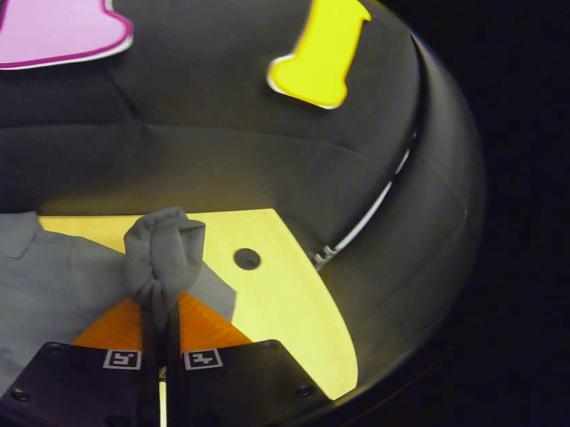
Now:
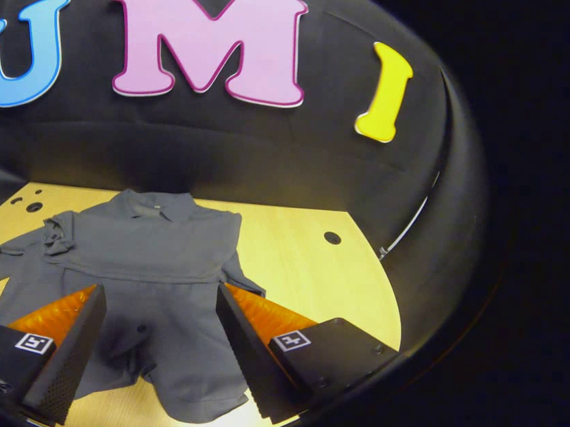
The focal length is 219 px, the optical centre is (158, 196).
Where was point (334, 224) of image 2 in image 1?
[251, 232]
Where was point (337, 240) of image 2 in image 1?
[253, 259]
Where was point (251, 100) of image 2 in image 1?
[24, 66]
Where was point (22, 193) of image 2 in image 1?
out of view
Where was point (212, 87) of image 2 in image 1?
out of view
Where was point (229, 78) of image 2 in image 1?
out of view
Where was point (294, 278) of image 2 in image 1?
hidden
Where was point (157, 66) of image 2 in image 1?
out of view
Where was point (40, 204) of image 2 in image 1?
out of view
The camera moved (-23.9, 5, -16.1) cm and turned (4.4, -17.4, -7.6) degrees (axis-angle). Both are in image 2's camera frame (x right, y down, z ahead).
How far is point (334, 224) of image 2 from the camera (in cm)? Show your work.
In image 1: (251, 232)
Lens distortion: too large to triangulate
Depth by eye ≈ 48.9 cm
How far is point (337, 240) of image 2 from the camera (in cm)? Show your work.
In image 1: (253, 259)
Lens distortion: too large to triangulate
Depth by eye ≈ 43.1 cm
